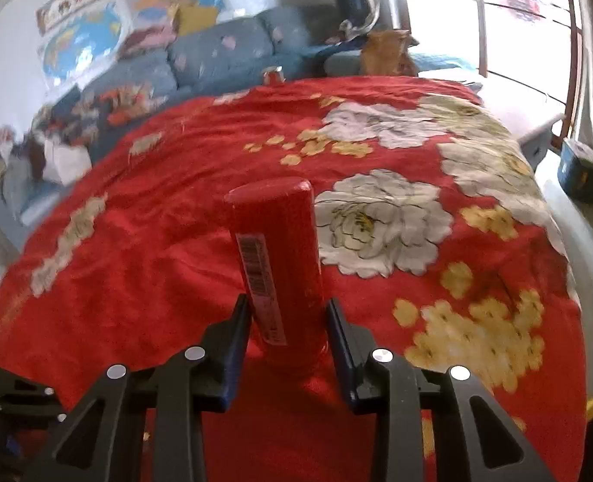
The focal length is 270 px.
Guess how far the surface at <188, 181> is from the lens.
roughly 28.2 cm
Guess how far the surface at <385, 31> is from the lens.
roughly 62.1 cm
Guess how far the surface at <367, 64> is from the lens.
roughly 72.4 cm
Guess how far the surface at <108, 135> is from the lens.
roughly 140.1 cm
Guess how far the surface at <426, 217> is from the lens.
roughly 17.4 cm
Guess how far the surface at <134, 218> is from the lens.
roughly 26.4 cm
